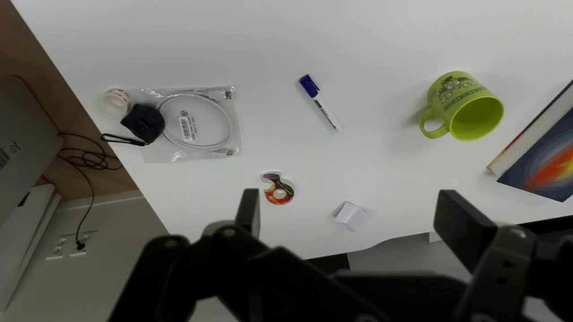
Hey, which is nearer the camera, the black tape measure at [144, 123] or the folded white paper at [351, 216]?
black tape measure
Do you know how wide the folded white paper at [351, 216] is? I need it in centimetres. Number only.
5.6
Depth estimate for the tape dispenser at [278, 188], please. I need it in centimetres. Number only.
71.5
